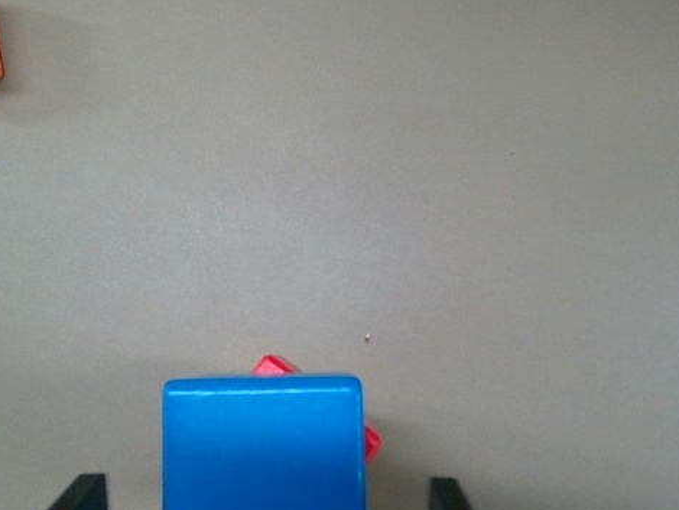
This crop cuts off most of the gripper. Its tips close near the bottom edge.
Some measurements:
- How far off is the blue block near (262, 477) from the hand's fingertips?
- 38 mm.
